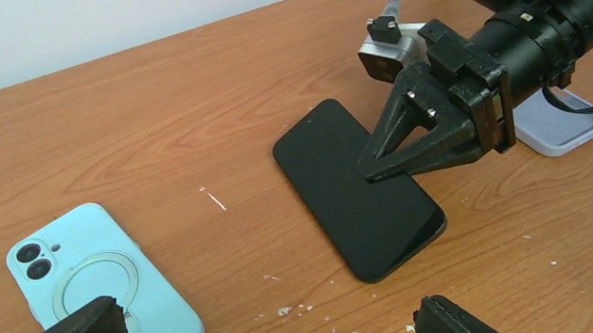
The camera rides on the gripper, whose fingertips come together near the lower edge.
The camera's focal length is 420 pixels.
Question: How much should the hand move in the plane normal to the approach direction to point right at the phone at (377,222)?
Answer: Aligning the claw with the phone at (377,222) in the gripper's frame takes 7.5 cm to the right and 8.2 cm down.

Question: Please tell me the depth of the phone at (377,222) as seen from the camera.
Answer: The phone at (377,222) appears at a camera distance of 28.7 cm.

